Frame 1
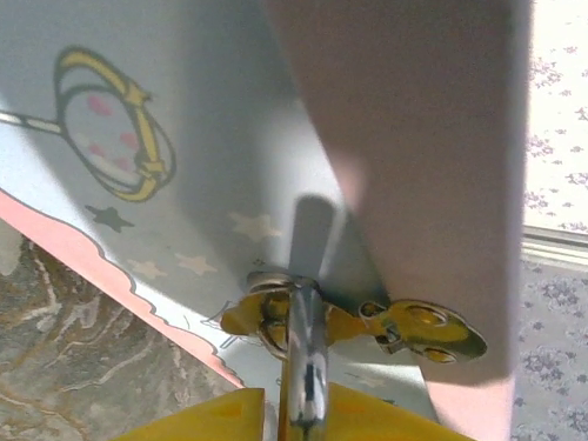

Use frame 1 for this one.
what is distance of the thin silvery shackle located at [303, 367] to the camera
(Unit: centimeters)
6.4 centimetres

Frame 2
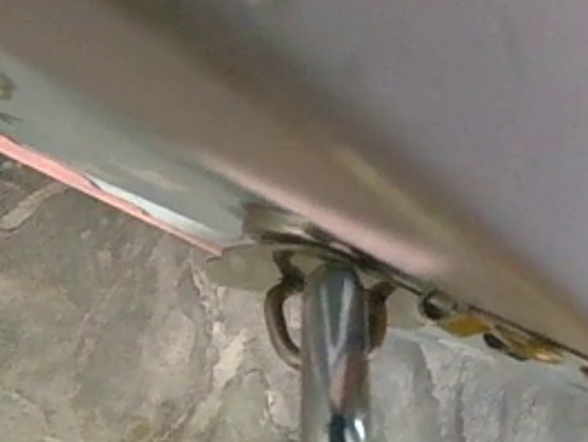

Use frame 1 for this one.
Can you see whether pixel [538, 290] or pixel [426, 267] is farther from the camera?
pixel [538, 290]

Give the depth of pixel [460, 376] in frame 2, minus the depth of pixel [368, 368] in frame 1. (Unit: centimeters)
11.4 centimetres

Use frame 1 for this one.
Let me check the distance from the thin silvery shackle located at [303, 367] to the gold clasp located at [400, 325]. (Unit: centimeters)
1.9 centimetres

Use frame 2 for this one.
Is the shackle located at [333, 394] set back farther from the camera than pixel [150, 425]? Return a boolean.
false

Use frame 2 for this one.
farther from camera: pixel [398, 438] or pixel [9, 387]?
pixel [398, 438]

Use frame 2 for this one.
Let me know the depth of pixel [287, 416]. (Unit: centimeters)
15.7 centimetres

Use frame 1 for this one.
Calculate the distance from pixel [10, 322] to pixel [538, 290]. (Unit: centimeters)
74.8 centimetres

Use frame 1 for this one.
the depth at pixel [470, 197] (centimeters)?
4.7 centimetres

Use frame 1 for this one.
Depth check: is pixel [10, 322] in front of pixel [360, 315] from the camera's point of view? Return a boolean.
false

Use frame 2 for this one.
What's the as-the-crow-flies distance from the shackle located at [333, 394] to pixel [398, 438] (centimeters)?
13.2 centimetres

